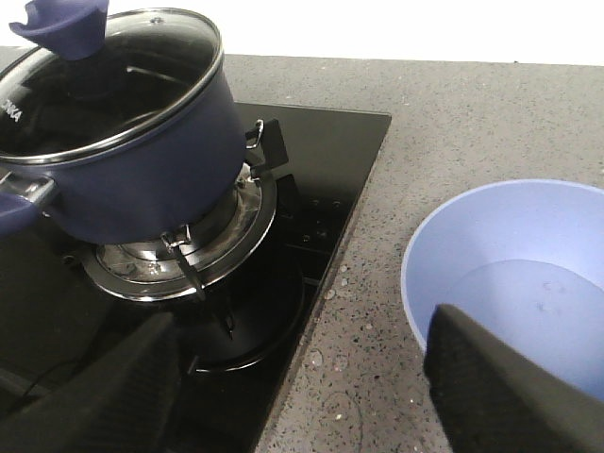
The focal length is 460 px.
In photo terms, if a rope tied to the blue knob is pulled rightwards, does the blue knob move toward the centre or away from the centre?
toward the centre

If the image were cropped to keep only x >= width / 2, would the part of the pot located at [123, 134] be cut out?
yes

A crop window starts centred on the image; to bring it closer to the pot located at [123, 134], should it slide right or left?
left

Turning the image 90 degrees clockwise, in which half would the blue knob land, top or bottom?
top

